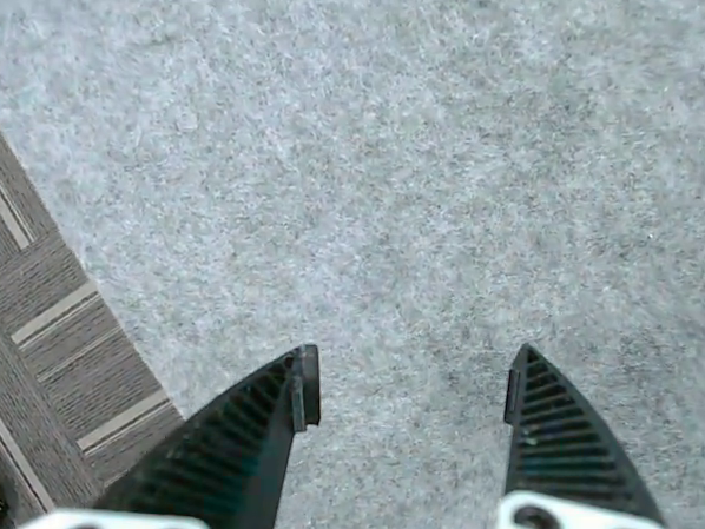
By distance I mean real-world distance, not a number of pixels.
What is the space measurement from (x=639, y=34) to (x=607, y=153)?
3.6 cm

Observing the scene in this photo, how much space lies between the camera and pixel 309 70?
0.180m

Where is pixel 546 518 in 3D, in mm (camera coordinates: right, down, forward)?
(27, 35, 75)

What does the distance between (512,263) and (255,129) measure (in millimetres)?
98

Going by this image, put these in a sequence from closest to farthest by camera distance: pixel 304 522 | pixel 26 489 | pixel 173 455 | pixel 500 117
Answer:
pixel 173 455 < pixel 500 117 < pixel 304 522 < pixel 26 489

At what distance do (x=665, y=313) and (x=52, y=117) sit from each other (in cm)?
22.1

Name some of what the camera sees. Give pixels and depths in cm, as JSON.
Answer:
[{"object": "wooden floor", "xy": [37, 328], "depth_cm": 94.1}]

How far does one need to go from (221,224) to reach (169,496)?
0.398 ft

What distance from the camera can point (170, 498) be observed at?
80mm

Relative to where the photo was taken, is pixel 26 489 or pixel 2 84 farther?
pixel 26 489

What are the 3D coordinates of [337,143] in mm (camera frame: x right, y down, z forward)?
(-5, -41, 182)

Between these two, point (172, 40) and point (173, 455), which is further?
point (172, 40)

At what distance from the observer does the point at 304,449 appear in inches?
7.78

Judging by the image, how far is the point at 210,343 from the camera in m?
0.196

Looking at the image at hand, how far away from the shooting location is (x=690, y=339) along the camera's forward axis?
17.6cm

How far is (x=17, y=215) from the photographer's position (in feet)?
3.001

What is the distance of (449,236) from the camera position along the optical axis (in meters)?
0.181

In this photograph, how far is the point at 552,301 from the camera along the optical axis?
18.0cm
